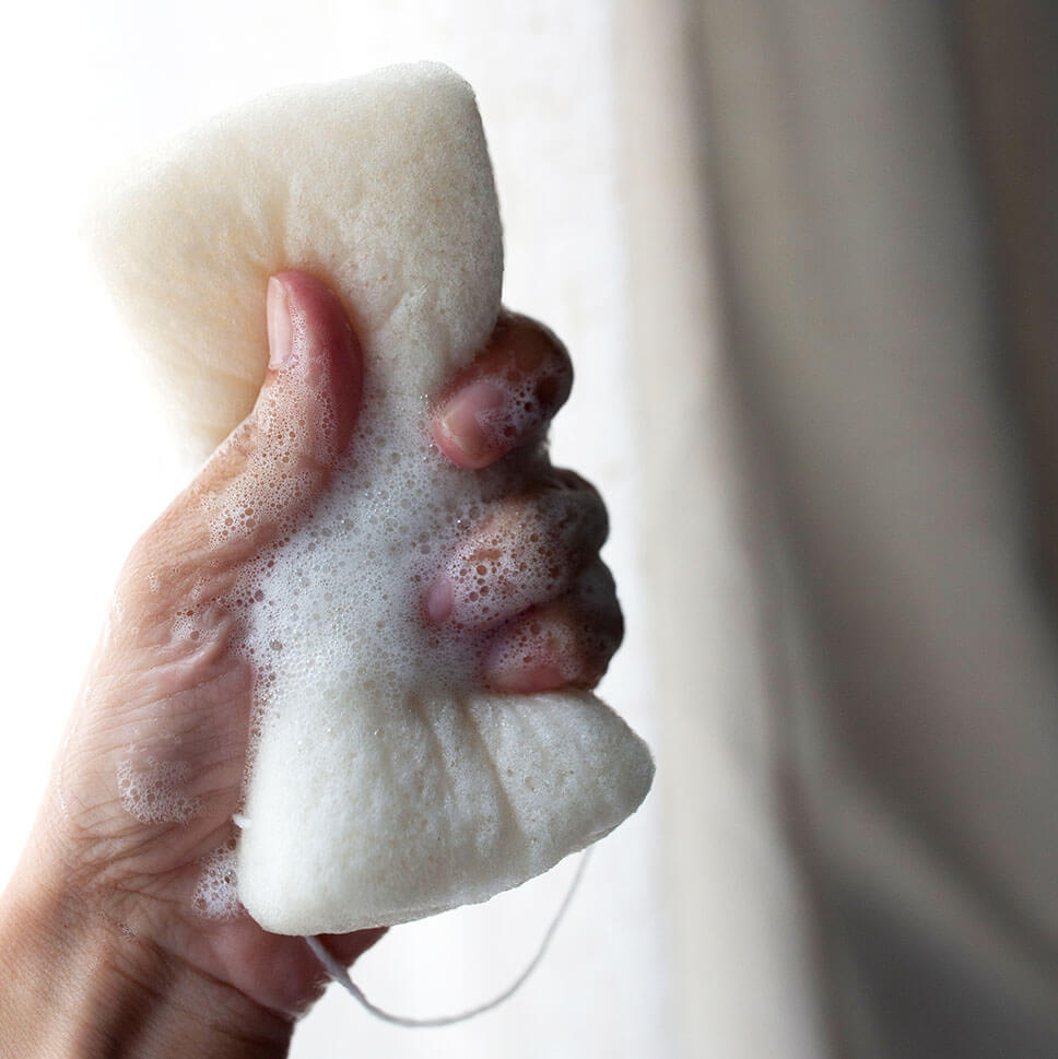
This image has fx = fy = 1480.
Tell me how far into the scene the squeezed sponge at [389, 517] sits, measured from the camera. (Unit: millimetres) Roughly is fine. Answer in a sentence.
I'd estimate 272 millimetres.
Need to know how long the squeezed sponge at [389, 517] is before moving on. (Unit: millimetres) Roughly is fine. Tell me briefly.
Roughly 146 millimetres at its longest.
